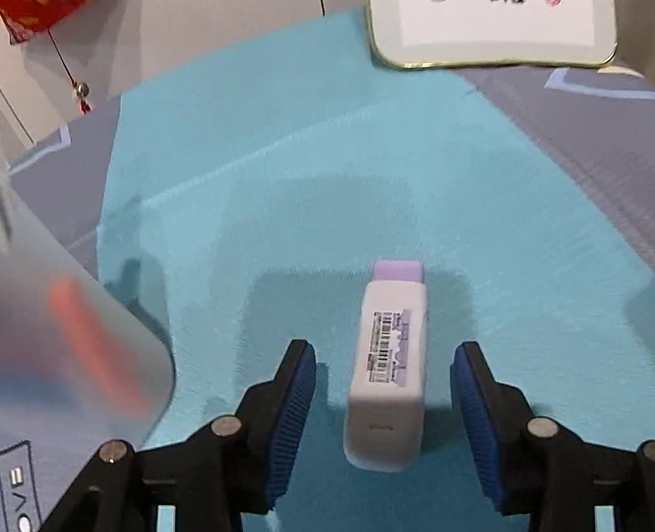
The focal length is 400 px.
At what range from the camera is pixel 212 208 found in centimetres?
20.2

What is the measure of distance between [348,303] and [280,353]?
3.3 centimetres

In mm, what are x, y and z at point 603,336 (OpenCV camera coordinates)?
(105, 29, 124)

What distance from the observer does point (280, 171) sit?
0.21 metres

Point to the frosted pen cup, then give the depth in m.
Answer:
(60, 347), 0.096 m

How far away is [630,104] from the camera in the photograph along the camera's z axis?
19.2cm

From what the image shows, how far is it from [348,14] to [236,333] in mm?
316

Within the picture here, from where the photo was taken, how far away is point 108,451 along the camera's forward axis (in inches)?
2.77

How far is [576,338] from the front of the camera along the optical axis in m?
0.13

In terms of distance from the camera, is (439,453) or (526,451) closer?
(526,451)

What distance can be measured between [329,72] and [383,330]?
20.7 centimetres

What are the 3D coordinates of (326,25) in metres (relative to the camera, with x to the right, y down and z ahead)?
(-0.008, -0.218, 0.313)

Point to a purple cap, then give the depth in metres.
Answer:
[400, 271], 0.145 metres

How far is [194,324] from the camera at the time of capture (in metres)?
0.17

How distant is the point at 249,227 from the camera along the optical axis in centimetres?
18.9

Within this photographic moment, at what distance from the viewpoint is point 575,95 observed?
0.669 feet

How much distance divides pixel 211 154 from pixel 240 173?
0.03m

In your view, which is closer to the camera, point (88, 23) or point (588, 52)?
point (588, 52)

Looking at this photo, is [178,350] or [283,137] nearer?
[178,350]
